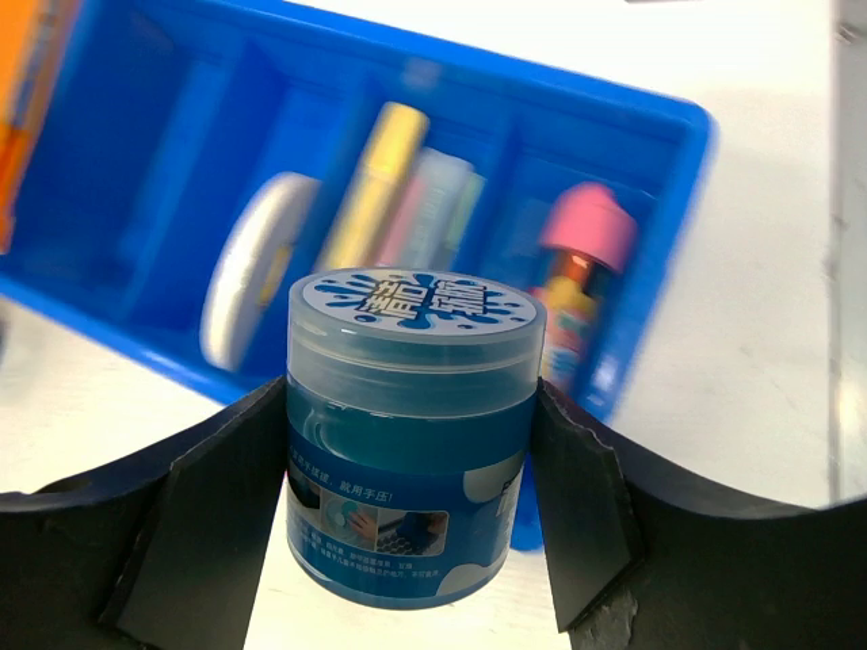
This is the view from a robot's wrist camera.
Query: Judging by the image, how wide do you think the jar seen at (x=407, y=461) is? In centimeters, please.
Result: 5.6 centimeters
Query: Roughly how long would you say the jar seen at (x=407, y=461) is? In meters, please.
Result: 0.086 meters
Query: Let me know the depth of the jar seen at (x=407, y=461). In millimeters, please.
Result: 110 millimeters
